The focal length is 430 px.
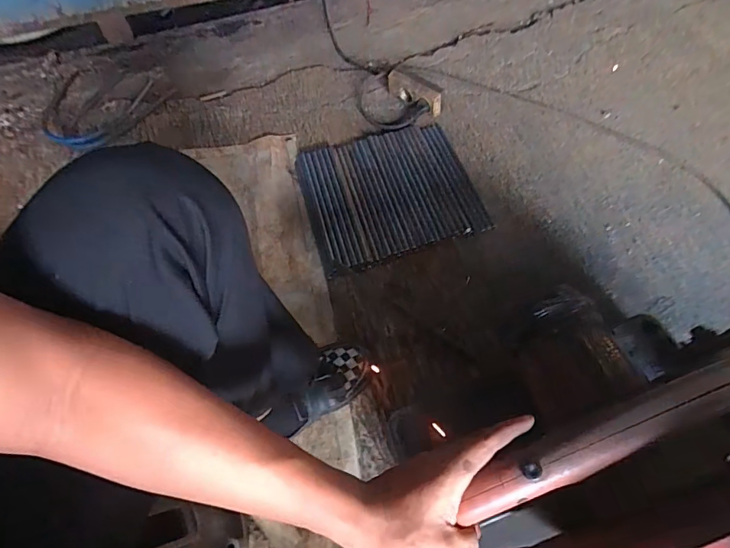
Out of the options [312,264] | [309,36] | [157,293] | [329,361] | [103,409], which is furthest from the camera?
[309,36]

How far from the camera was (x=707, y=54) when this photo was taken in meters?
1.01

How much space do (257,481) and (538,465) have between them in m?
0.20

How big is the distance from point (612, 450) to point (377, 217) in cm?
59.0

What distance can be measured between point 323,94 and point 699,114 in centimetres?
84.7

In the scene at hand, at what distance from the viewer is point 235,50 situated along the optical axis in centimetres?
116.8

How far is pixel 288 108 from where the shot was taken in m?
1.02

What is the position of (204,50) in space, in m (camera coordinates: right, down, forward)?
(-0.447, -0.622, 1.209)

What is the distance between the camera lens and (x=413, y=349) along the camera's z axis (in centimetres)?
70.9

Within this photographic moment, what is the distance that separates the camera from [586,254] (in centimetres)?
78.1

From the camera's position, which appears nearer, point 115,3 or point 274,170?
point 274,170

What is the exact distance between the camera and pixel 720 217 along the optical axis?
80.2 cm

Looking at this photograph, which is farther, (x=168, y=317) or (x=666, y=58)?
(x=666, y=58)

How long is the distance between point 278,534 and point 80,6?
1388mm

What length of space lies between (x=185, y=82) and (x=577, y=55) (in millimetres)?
998

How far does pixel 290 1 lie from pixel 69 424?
1327 mm

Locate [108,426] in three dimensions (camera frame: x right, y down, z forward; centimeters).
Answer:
(-15.0, 8.9, 25.2)

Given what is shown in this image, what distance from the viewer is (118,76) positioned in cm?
118.3

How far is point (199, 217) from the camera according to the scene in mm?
302

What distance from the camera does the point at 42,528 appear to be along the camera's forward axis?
1.387 ft

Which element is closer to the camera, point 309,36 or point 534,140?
point 534,140

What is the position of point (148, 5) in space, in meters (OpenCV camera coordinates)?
(-0.590, -0.733, 1.190)

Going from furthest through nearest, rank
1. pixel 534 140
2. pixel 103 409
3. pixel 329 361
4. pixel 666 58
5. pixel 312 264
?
1. pixel 666 58
2. pixel 534 140
3. pixel 312 264
4. pixel 329 361
5. pixel 103 409
